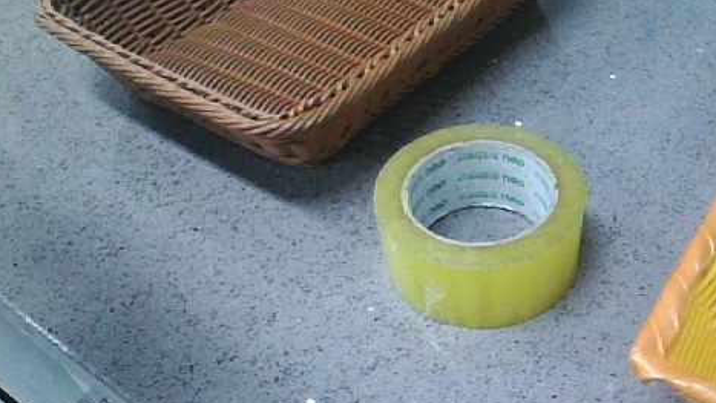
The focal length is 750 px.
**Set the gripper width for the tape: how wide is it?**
102 mm

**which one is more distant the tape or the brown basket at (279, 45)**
the brown basket

